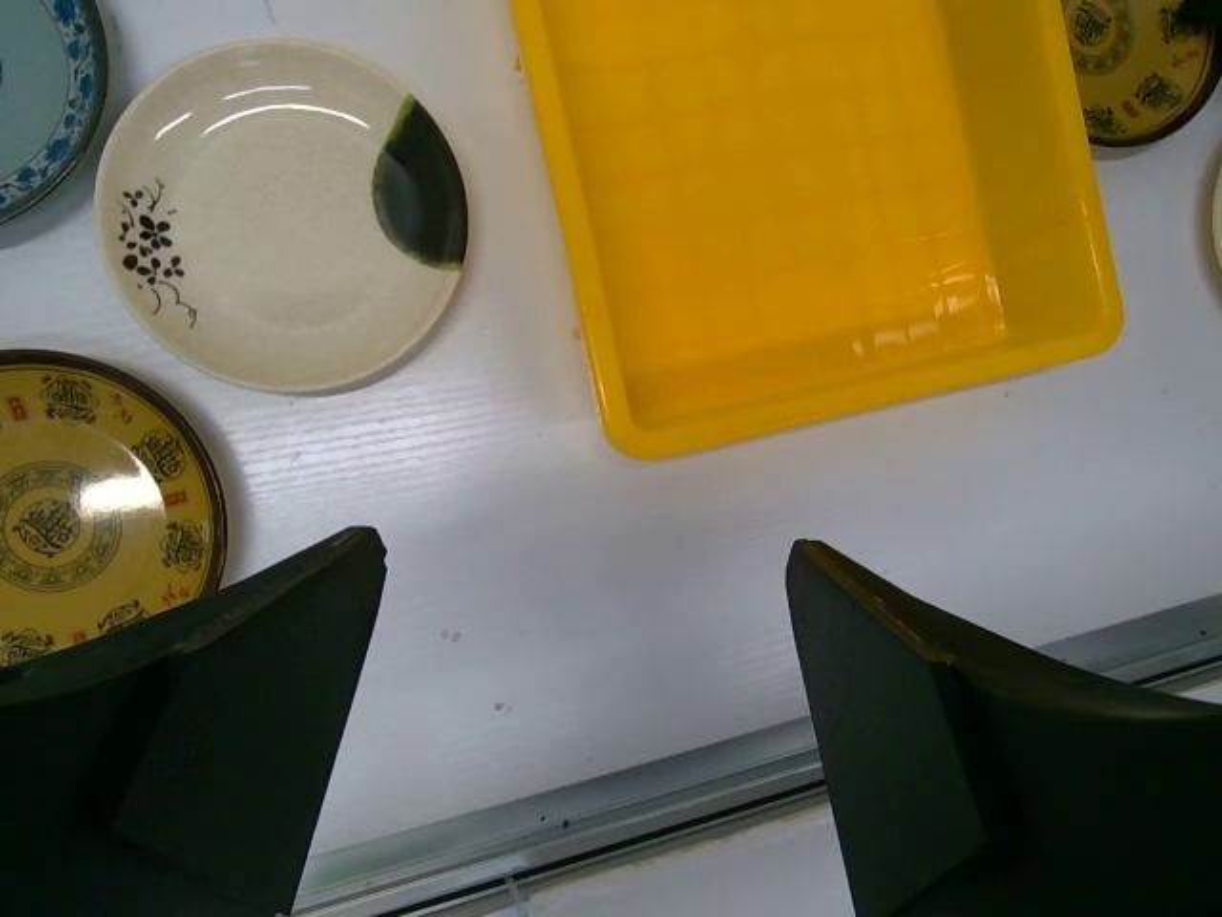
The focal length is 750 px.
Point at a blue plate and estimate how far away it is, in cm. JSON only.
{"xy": [52, 42], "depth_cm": 31.2}
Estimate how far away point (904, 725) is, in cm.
9.1
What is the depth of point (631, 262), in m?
0.357
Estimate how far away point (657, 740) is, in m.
0.361
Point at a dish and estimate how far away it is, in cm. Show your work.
Location: (281, 199)
Edges: (97, 185), (464, 246)
Size in the image = √((464 − 97)² + (246 − 185)²) = 372 px
Actual size ≈ 15.1 cm
Distance = focal length × actual size ÷ size in the image = 750 × 15.1 ÷ 372 = 30.4 cm
